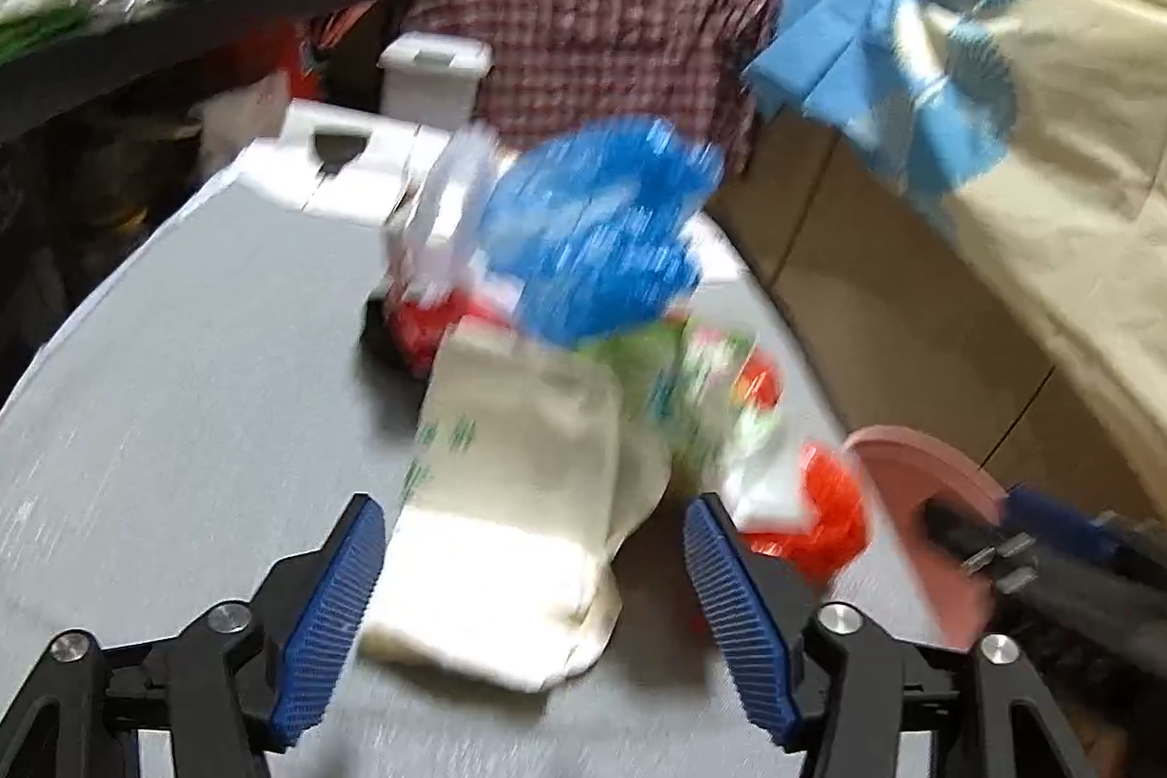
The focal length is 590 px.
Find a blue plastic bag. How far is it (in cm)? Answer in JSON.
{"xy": [587, 216], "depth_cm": 23.3}
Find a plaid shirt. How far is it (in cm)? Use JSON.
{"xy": [609, 2], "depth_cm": 105.6}
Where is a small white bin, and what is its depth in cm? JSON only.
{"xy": [434, 74], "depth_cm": 93.5}
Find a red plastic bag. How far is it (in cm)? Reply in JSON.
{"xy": [831, 491], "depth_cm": 21.1}
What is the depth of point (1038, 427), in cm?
42.7
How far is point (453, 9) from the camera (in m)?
1.057
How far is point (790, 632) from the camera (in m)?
0.073
